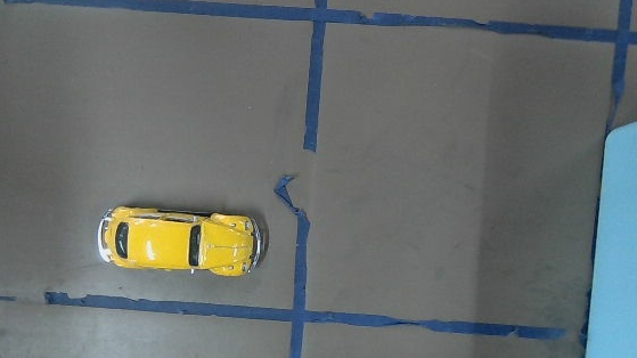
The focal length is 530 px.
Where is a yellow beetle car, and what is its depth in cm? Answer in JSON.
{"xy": [135, 236], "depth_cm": 38.9}
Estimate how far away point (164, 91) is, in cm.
41.8
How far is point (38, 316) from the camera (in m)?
0.437
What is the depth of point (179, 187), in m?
0.426
